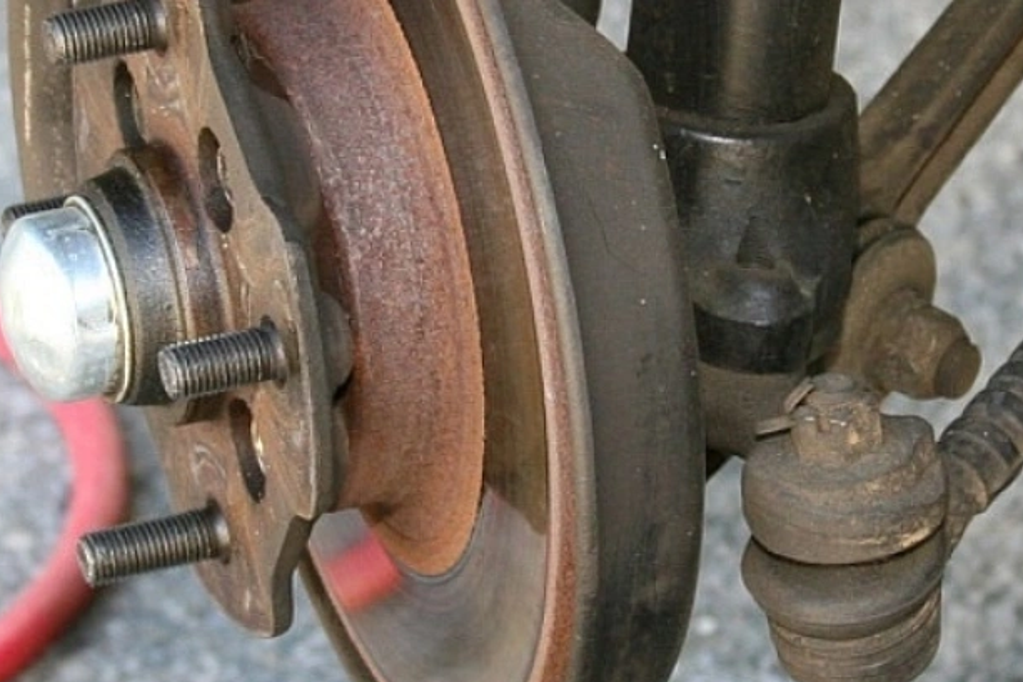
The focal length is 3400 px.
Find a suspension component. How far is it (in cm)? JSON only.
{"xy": [848, 541], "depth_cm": 69.8}
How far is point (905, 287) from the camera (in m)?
0.803
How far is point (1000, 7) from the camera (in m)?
0.824
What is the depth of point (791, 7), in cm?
74.6
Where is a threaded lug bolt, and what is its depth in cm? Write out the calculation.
Position in the image: (152, 546)
Edge pixels: (80, 562), (226, 529)
Span in pixels = √((226 − 80)² + (562 − 529)²) = 150 px
Real span ≈ 3.3 cm
Distance from the camera = focal length × real span ÷ span in pixels = 3400 × 3.3 ÷ 150 = 74.8 cm
